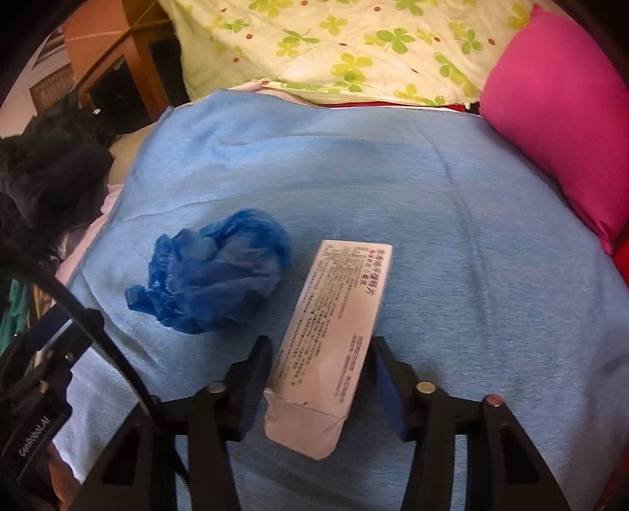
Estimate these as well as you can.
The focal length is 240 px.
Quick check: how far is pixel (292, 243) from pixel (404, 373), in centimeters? Somewhere around 12.4 centimeters.
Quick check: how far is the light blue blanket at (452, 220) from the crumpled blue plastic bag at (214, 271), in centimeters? Somewhere around 16.6 centimeters.
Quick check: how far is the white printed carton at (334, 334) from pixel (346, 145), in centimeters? Somewhere around 23.5 centimeters.
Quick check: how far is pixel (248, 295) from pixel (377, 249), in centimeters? Somewhere around 7.6 centimeters.
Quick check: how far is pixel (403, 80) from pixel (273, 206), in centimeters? Somewhere around 49.1 centimeters.
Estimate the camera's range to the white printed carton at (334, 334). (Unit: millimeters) Around 111 millimeters.
